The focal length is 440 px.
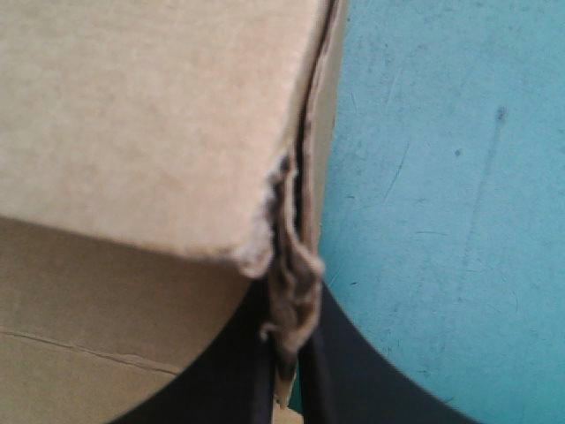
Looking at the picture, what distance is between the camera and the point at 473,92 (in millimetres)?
286

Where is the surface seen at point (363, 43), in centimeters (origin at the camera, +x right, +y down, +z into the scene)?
(5.4, -9.8, 29.2)

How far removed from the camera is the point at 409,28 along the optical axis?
0.954 feet

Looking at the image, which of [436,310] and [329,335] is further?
[436,310]

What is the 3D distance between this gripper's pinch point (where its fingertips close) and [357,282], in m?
0.167

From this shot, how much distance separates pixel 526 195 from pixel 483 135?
0.153 feet

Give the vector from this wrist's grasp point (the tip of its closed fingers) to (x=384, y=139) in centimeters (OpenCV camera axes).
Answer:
(6.6, -6.6, 16.4)

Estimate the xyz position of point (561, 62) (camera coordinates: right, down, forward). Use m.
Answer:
(0.182, -0.084, 0.286)

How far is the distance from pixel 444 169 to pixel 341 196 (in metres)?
0.069

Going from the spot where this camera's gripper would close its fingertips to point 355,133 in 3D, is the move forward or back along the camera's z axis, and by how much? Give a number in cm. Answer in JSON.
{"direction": "forward", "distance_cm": 16.5}

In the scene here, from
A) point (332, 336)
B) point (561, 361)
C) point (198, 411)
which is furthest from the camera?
point (561, 361)

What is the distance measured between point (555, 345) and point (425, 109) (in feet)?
0.556

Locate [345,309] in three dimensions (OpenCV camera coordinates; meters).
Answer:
(0.041, 0.076, 0.280)

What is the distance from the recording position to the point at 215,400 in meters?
0.065

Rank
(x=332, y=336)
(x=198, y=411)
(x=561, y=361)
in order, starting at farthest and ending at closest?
(x=561, y=361) → (x=332, y=336) → (x=198, y=411)

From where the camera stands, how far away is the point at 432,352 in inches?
10.89

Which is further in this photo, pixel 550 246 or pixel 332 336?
pixel 550 246

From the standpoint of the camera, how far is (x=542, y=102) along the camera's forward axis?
284mm

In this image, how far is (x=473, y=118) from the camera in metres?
0.285

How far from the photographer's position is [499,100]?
285 mm

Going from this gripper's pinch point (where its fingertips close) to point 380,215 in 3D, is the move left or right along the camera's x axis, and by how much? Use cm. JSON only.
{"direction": "right", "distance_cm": 6.3}

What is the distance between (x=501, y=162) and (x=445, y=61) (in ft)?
0.246

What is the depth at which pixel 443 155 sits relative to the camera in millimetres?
284

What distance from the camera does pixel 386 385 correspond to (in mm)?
70

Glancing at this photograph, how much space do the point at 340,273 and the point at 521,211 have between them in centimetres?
12.1

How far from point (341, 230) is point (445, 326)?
0.088m
